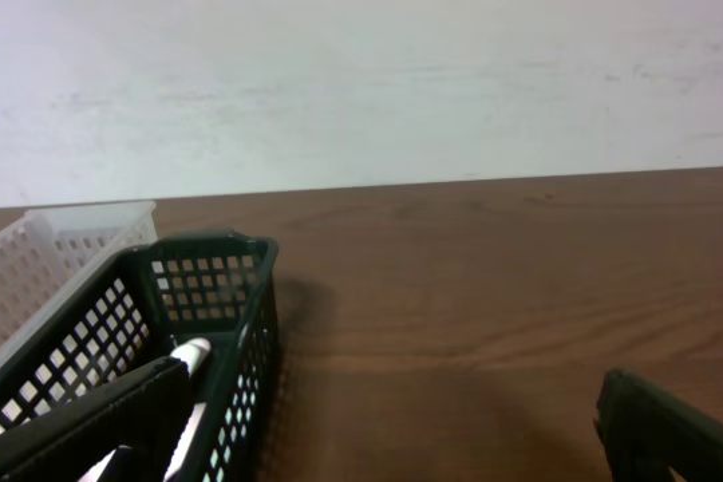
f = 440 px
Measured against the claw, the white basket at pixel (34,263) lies left.
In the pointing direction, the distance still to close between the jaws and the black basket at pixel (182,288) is 22.5 centimeters.
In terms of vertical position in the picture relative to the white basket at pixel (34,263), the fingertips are further down.
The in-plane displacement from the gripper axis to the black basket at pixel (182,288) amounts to 16.8 centimeters left and 10.8 centimeters down.
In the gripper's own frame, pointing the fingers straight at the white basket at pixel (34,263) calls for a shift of 31.9 centimeters left and 10.7 centimeters down.
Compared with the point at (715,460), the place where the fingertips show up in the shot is higher.
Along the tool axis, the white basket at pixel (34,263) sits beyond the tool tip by 26.5 centimeters.
